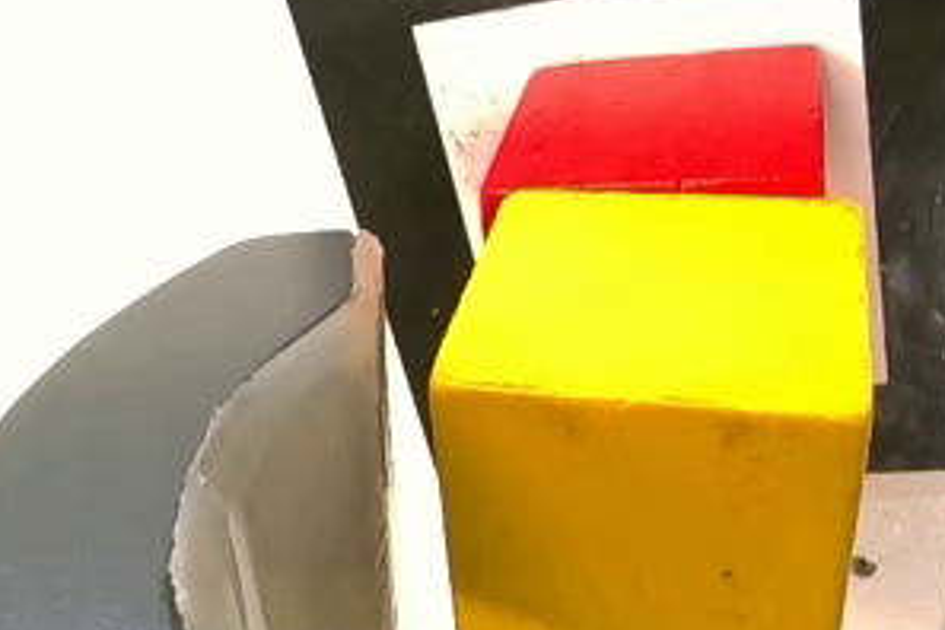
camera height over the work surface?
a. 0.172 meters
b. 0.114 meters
a. 0.172 meters
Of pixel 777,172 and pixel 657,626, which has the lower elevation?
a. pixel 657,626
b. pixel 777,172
b. pixel 777,172
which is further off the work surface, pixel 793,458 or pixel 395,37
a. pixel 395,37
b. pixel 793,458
b. pixel 793,458
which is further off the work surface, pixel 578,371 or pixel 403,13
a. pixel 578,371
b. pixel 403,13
a. pixel 578,371
